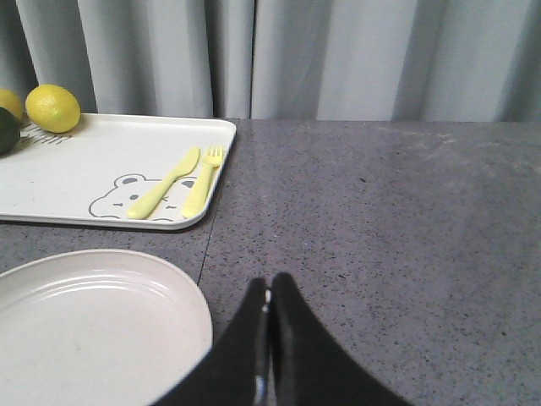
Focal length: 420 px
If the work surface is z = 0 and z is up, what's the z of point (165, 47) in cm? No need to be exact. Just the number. 10
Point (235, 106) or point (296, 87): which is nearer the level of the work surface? point (235, 106)
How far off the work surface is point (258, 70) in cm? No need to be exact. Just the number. 8
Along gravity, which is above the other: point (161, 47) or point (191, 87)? point (161, 47)
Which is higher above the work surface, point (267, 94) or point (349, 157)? point (267, 94)
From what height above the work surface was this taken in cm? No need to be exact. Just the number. 25
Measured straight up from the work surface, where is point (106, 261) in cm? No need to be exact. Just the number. 2
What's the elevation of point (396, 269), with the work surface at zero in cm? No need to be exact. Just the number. 0
